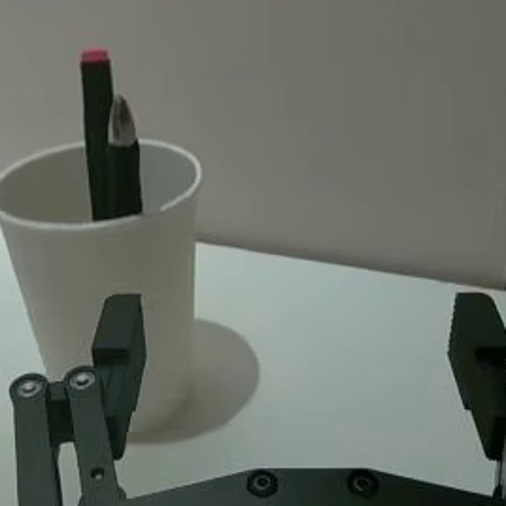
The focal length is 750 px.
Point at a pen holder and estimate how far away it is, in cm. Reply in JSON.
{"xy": [72, 259], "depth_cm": 27.6}
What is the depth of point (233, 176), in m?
0.465
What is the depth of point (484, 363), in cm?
15.6
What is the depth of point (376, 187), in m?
0.432
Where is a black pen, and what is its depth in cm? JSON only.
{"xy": [123, 133], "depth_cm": 30.3}
